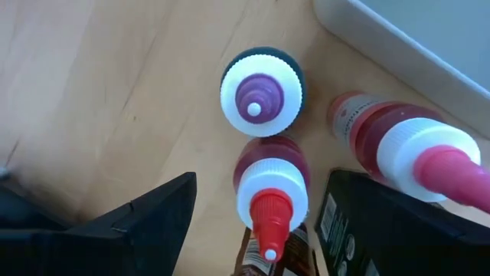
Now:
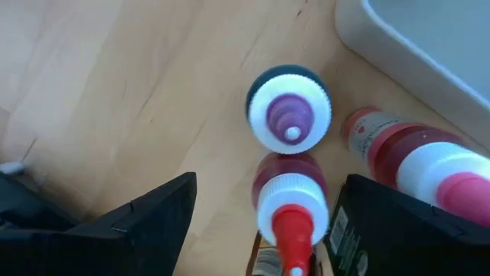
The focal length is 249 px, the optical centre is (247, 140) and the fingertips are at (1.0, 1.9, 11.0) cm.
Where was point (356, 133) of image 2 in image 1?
[339, 117]
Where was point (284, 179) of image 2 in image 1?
[262, 164]
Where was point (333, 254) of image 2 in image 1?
[324, 240]
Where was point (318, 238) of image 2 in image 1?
[298, 222]
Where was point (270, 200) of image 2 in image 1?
[248, 185]
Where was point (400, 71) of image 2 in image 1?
[380, 52]
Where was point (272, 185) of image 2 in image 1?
[250, 171]
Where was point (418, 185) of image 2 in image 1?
[395, 162]
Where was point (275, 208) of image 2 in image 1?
[253, 193]
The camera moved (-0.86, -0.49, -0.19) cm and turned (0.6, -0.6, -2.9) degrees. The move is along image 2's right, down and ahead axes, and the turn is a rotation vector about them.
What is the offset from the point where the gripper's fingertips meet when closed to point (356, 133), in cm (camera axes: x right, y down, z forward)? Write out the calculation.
Same point in image 1: (339, 117)
Lens distortion: small
With the camera's turn undone = (339, 117) rotated by (-0.6, 0.6, 2.9) degrees = (343, 124)
Disparity in x = 343 - 356 = -13 px
Pixels from centre = 343 - 247 = 96 px
Depth = (focal length * move right - pixels from centre * move ahead) / disparity = (249 * (-0.86) - 96 * (-0.19)) / (-13) = (-214.14 - (-18.24)) / (-13) = -195.9 / (-13) = 15.1 cm
Right of the camera = (x - centre x) * depth / focal length = (356 - 247) * 15.1 / 249 = 6.6 cm
Down from the camera = (y - centre y) * depth / focal length = (133 - 140) * 15.1 / 249 = -0.4 cm
Offset = (right, down, depth) - fingertips = (6.6, -0.4, 15.1) - (1.0, 1.9, 11.0) = (5.6, -2.3, 4.1) cm
Between the fingers? no
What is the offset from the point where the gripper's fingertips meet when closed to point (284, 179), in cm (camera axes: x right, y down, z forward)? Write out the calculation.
Same point in image 1: (262, 164)
Lens distortion: small
With the camera's turn undone = (262, 164) rotated by (-0.6, 0.6, 2.9) degrees = (263, 167)
Disparity in x = 263 - 284 = -21 px
Pixels from centre = 263 - 247 = 16 px
Depth = (focal length * move right - pixels from centre * move ahead) / disparity = (249 * (-0.86) - 16 * (-0.19)) / (-21) = (-214.14 - (-3.04)) / (-21) = -211.1 / (-21) = 10.1 cm
Right of the camera = (x - centre x) * depth / focal length = (284 - 247) * 10.1 / 249 = 1.5 cm
Down from the camera = (y - centre y) * depth / focal length = (179 - 140) * 10.1 / 249 = 1.6 cm
Offset = (right, down, depth) - fingertips = (1.5, 1.6, 10.1) - (1.0, 1.9, 11.0) = (0.5, -0.3, -0.9) cm
Between the fingers? yes
